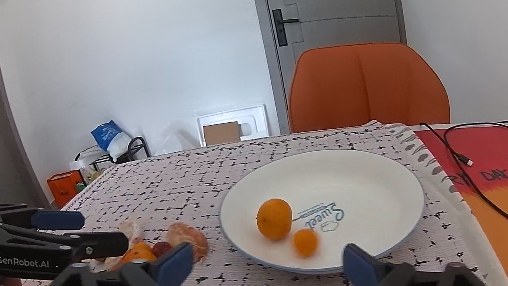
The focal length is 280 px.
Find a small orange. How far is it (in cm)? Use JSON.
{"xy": [274, 215], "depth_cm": 26.2}
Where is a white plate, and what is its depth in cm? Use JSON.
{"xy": [362, 198], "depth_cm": 29.6}
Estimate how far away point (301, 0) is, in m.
1.38
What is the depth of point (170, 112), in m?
1.83
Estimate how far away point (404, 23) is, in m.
1.34
